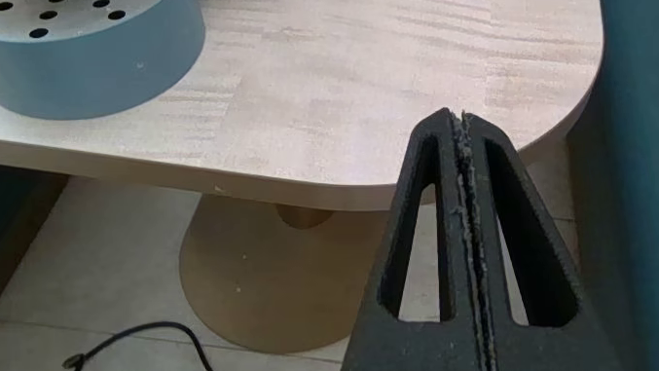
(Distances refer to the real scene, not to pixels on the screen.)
The vector from the point at <23, 9> to the point at <592, 213> has a length of 0.647 m.
The camera depth at the drip tray seen at <64, 38> is 0.283 m.
In this image, the depth of the point at <286, 69> is roughly 0.336 m.
Between the point at <23, 9> and the point at <242, 288>, the one closer to the camera is the point at <23, 9>.
